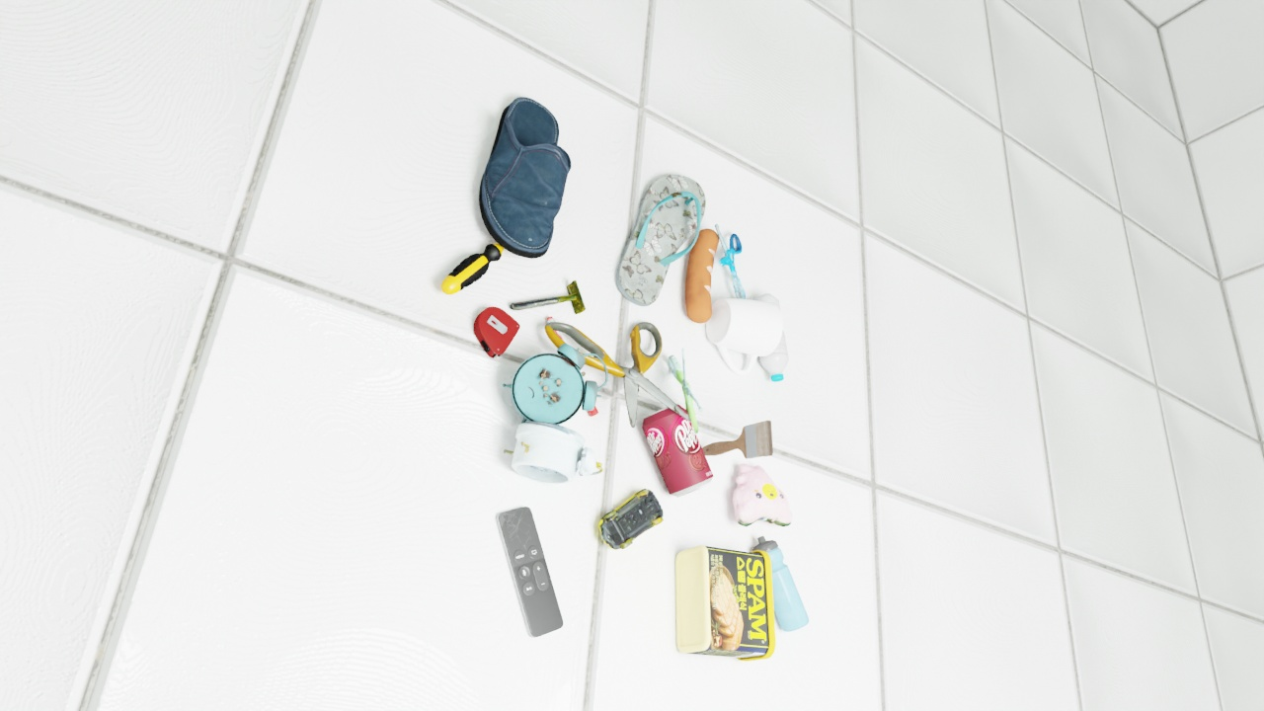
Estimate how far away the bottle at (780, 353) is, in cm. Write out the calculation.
Edges: (770, 294), (774, 382)
True span parallel to the image plane ≈ 13.4 cm
Apparent span = √((774 - 770)² + (382 - 294)²) = 88 px
Focal length ≈ 910 px
Distance = focal length × true span / apparent span = 910 × 13.4 / 88 = 138.6 cm
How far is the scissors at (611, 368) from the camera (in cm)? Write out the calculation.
Edges: (545, 323), (686, 418)
True span parallel to the image plane ≈ 22.5 cm
Apparent span = √((686 - 545)² + (418 - 323)²) = 170 px
Distance = focal length × true span / apparent span = 910 × 22.5 / 170 = 120.4 cm
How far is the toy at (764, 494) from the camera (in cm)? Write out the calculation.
Edges: (748, 463), (748, 525)
True span parallel to the image plane ≈ 8.8 cm
Apparent span = 525 - 463 = 62 px
Distance = focal length × true span / apparent span = 910 × 8.8 / 62 = 129.2 cm
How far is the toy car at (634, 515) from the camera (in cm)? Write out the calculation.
Edges: (602, 540), (657, 500)
True span parallel to the image plane ≈ 8.6 cm
Apparent span = √((657 - 602)² + (540 - 500)²) = 68 px
Distance = focal length × true span / apparent span = 910 × 8.6 / 68 = 115.1 cm
